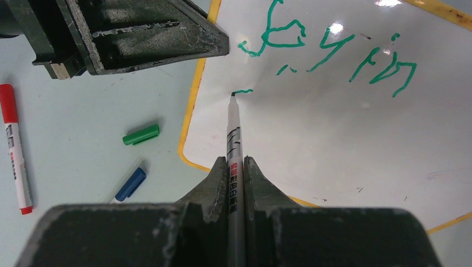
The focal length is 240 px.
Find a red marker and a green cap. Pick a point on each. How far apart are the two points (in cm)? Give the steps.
Red marker: pixel (7, 94), depth: about 25.6 cm
Green cap: pixel (148, 133), depth: about 27.2 cm
Gap in the image plane: about 15.3 cm
Depth gap = 27.2 - 25.6 = 1.6 cm
Distance = sqrt(gap in the image plane^2 + depth gap^2) = sqrt(15.3^2 + 1.6^2) = 15.4 cm
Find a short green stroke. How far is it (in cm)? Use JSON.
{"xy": [271, 30], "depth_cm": 15.1}
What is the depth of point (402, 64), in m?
0.151
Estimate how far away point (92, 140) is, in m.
0.273
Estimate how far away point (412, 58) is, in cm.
14.7
